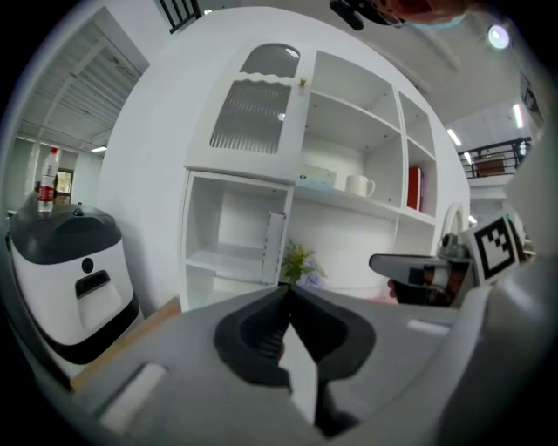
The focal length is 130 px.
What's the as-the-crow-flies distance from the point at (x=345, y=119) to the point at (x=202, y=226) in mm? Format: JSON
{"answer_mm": 675}
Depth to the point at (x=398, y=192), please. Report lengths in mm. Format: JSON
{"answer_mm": 420}
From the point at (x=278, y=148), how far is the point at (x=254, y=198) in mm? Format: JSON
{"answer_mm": 273}
